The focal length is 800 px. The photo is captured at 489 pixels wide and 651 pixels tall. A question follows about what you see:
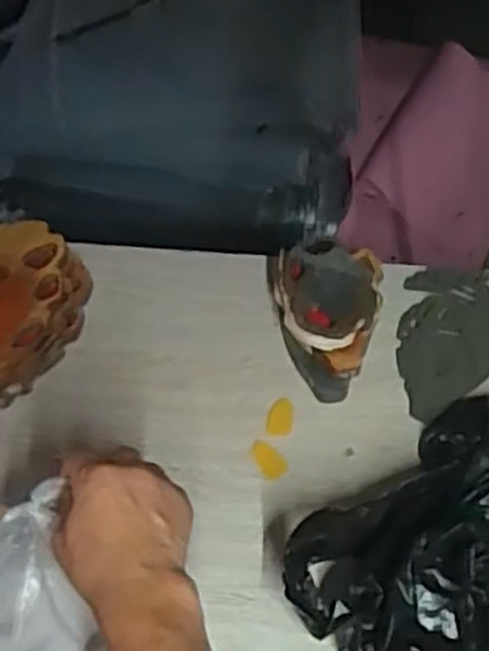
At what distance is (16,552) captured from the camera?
2.163ft

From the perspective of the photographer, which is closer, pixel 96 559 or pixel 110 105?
pixel 96 559

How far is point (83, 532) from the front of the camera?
520mm

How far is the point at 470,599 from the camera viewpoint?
0.741 m

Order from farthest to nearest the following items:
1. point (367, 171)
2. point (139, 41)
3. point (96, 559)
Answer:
1. point (367, 171)
2. point (139, 41)
3. point (96, 559)

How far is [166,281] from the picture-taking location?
102.0cm

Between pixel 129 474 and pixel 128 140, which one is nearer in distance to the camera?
pixel 129 474

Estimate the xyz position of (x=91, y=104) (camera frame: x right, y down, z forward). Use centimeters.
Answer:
(-29.1, -42.9, 158.6)

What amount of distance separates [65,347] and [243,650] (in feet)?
1.279

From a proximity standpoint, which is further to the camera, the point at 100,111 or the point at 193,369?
the point at 100,111

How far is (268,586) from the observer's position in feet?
2.588

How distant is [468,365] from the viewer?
36.61 inches

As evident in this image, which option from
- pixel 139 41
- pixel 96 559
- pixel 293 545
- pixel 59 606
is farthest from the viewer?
pixel 139 41

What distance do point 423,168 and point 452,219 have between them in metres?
0.148

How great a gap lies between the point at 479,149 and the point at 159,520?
1567 mm

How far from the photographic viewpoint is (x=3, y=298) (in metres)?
0.905

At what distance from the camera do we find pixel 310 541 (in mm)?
707

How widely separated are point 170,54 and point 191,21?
7.7 centimetres

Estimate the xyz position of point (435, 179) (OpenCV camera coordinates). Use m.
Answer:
(0.456, -0.349, 1.875)

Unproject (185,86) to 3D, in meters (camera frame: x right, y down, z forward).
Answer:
(-0.105, -0.439, 1.488)

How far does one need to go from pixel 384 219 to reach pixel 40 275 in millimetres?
1104

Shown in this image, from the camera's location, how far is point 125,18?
1.474 m

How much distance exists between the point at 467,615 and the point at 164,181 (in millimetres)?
1068
